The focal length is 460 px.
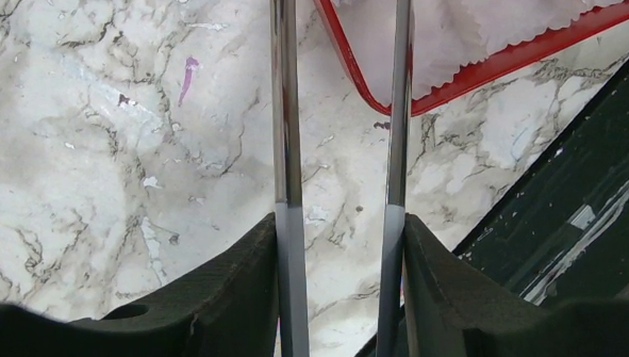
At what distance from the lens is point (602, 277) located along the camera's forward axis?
0.310 m

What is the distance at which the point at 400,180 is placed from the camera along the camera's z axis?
5.03 inches

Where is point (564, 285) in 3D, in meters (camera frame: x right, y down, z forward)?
(0.177, 0.076, 0.310)

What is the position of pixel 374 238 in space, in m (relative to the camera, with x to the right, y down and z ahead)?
(0.038, 0.037, 0.288)

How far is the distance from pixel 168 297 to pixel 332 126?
0.184 meters

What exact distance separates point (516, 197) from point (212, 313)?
0.837 ft

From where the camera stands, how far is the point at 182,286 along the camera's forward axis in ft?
0.299

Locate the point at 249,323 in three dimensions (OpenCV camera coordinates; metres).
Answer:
(-0.013, 0.029, 0.094)

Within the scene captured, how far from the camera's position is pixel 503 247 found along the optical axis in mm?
297

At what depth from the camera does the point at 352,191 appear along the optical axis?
0.274 m

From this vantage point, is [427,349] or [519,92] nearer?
[427,349]

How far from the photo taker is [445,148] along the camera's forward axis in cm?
26.7

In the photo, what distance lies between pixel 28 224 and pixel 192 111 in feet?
0.366

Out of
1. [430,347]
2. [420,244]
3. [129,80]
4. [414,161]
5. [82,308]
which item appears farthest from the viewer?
[82,308]

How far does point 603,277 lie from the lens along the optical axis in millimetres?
310

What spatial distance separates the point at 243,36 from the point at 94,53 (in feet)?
0.239

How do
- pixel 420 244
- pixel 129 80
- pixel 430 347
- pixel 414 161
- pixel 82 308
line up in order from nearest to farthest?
pixel 430 347 < pixel 420 244 < pixel 129 80 < pixel 414 161 < pixel 82 308

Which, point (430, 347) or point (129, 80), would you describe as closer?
point (430, 347)

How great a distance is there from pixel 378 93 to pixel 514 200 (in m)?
0.122

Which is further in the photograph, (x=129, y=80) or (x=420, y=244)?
(x=129, y=80)

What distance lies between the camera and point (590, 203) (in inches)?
11.34

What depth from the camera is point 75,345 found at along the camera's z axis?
1.75 inches

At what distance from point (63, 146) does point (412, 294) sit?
21.9cm
